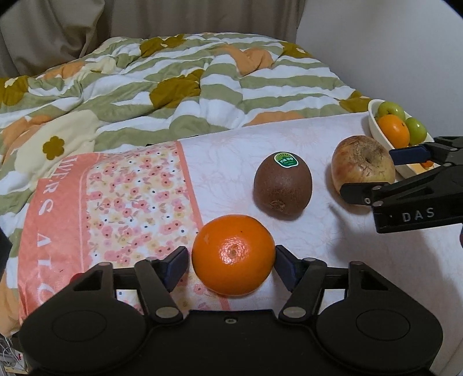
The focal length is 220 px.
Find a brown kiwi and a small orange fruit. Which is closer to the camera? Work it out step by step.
Brown kiwi: at (282, 193), depth ≈ 17.2 cm
Small orange fruit: at (233, 250), depth ≈ 12.8 cm
Depths: 12.8 < 17.2
Closer to the camera: small orange fruit
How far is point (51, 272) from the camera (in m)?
0.14
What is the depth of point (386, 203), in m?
0.11
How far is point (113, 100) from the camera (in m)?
0.51
